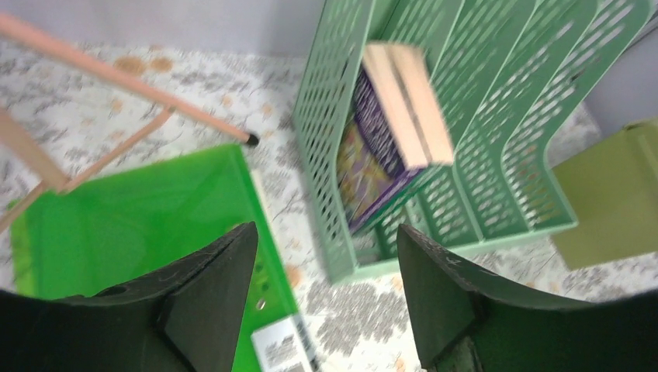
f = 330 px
What's the sideways correction so the jaws line up with the floral cloth at (76, 112), in cm? Just the number. Count right as positive.
Answer: -31.5
Report the distance the floral cloth at (76, 112) lies ahead of the fingertips along the gripper's heading. Answer in cm. Just the number.
Answer: 25.6
